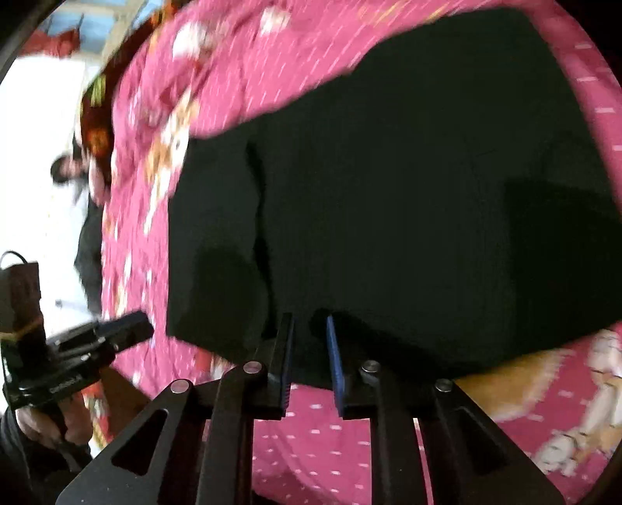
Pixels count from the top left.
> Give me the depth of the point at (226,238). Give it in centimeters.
Roughly 17.4 cm from the viewpoint.
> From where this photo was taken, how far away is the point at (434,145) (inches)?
That's 3.5 in.
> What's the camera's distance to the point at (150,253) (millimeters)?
The camera is 356 mm from the point at (150,253).
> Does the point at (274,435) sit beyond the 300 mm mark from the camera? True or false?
False.
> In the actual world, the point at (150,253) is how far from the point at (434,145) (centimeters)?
My estimate is 43.2 cm.
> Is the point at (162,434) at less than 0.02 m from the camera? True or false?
False.
